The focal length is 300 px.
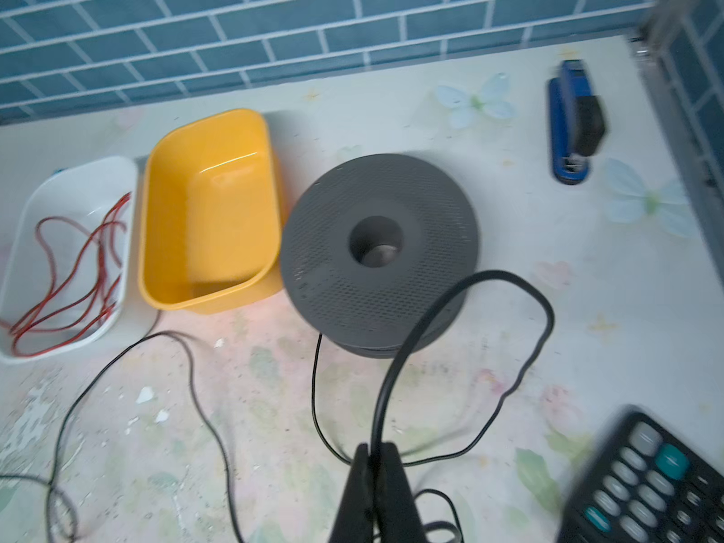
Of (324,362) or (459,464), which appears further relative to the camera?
(324,362)

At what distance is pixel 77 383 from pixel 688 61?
2.914ft

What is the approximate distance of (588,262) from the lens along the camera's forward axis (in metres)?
0.325

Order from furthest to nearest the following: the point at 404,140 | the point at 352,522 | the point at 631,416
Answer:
the point at 404,140
the point at 631,416
the point at 352,522

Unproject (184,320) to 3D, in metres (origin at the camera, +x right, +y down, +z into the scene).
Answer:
(-0.222, 0.059, 0.390)

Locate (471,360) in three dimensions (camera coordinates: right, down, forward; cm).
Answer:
(11.4, 8.7, 31.0)

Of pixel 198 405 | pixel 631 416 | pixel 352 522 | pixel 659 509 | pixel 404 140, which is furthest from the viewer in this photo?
pixel 404 140

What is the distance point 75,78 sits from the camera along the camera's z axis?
1.910ft

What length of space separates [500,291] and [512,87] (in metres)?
0.289

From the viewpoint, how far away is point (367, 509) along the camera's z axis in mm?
66

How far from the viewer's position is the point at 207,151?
1.496 ft

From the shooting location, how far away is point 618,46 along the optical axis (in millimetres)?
427

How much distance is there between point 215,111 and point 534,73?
0.496 m

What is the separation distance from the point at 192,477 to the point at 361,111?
0.485 metres

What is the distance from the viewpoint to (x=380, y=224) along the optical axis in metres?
0.331

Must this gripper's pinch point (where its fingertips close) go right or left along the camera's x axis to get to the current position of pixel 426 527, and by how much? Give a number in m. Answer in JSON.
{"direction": "right", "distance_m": 0.056}

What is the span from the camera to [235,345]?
1.196 ft

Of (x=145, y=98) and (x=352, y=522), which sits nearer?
(x=352, y=522)

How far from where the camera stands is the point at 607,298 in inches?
12.13

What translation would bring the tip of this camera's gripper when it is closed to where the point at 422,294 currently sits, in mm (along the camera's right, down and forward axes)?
(53, -34, 184)

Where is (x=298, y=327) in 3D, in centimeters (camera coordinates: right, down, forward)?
(-7.4, 6.3, 35.9)

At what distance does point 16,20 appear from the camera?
0.500 m

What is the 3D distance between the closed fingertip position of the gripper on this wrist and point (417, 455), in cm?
23.1

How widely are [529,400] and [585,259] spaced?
159mm

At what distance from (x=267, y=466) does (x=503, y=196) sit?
38.9cm

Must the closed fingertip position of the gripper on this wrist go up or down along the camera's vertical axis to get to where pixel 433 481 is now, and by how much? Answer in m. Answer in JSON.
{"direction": "down", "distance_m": 0.130}

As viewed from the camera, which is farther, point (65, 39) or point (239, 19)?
point (65, 39)
